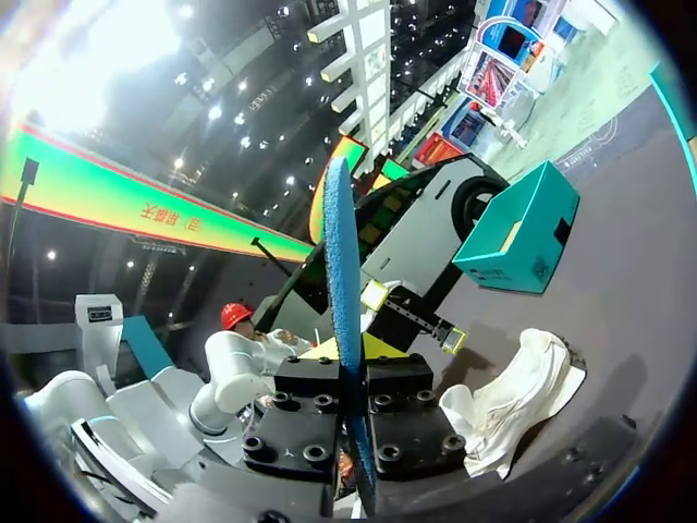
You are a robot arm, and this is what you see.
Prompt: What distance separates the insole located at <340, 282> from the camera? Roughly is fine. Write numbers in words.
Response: eight centimetres

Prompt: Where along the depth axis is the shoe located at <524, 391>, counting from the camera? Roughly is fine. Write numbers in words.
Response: seventeen centimetres

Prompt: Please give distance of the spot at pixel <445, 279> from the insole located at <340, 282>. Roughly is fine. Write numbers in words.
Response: two hundred eighty centimetres

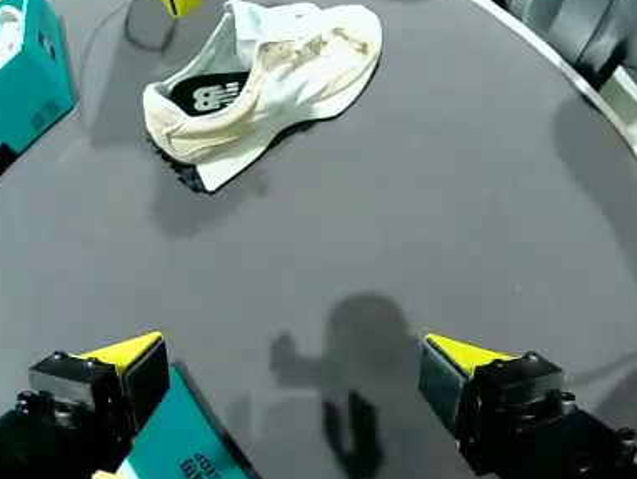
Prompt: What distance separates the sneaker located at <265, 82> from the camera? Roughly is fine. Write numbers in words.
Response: twenty-eight centimetres

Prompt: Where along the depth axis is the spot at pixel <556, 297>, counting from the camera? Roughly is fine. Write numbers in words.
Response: thirty centimetres

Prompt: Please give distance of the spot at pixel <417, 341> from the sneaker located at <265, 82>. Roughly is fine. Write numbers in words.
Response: twenty-six centimetres

